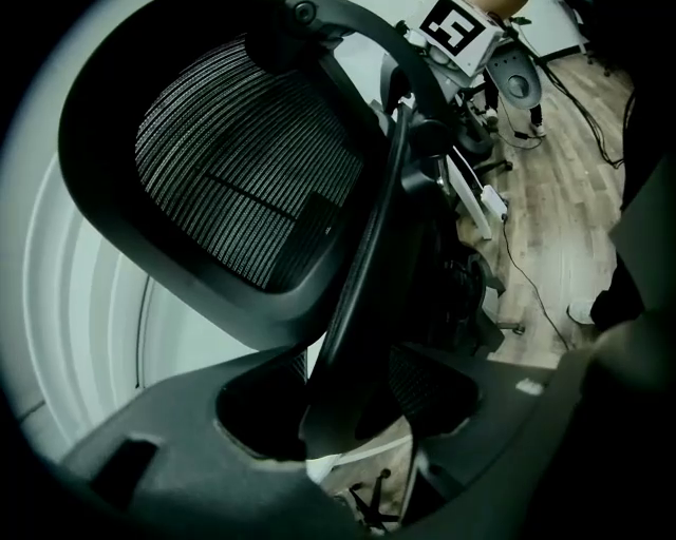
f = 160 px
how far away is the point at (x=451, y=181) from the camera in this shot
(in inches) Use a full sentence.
Along the camera's viewing axis, the point at (x=451, y=181) is 24 in out.
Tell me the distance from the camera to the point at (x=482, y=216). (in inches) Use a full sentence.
In this image, the depth of the point at (x=482, y=216) is roughly 29 in.
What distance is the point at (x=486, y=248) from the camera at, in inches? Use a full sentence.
In this image, the depth of the point at (x=486, y=248) is roughly 34 in.
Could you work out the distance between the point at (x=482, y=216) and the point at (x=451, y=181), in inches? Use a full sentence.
The estimated distance from the point at (x=451, y=181) to the point at (x=482, y=216) is 14 in.
